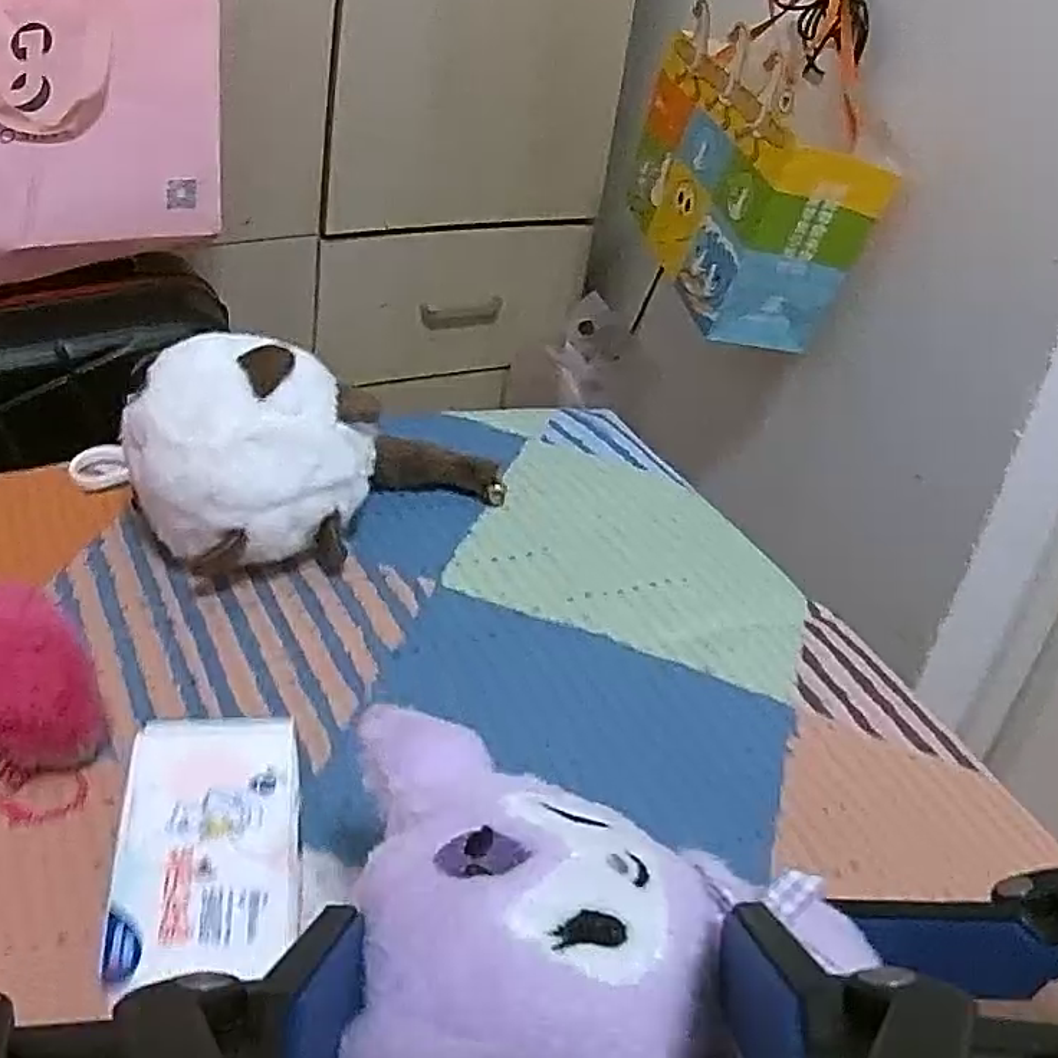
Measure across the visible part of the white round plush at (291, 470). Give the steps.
Actual span ≈ 7.0 cm
Edge pixels: (229, 576), (341, 387)
Apparent span = √((341 - 229)² + (576 - 387)²) = 220 px
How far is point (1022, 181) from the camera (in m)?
0.675
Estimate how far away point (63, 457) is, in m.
0.811
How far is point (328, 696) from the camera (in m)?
0.309
